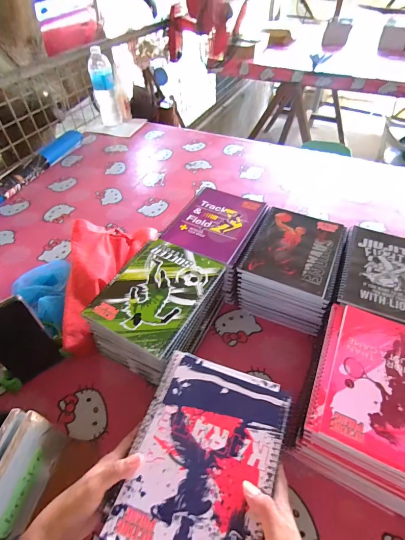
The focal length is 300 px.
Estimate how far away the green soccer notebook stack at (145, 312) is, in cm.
54.2
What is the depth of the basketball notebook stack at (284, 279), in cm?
58.9
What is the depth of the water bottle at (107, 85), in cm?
111.5
